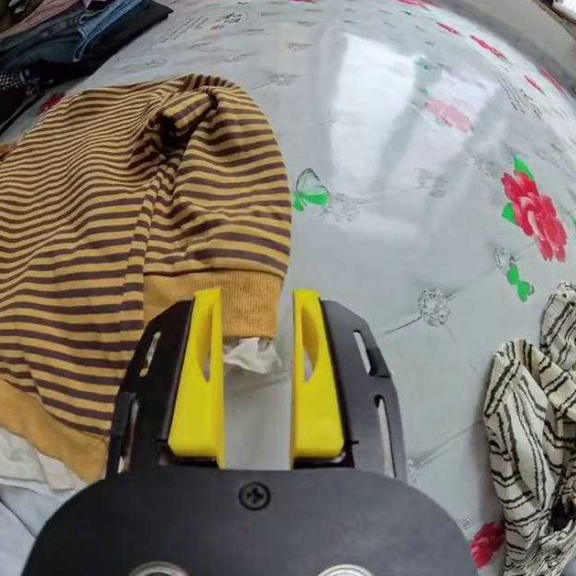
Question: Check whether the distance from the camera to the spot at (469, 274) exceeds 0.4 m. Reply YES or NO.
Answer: NO

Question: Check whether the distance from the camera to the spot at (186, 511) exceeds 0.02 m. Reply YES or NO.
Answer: YES

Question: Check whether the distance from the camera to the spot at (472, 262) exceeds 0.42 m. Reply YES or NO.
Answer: NO

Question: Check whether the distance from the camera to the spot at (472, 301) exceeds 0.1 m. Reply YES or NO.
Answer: YES

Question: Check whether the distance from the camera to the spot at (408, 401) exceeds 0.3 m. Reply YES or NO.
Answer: NO

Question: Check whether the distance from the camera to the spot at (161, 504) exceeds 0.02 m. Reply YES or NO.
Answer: YES

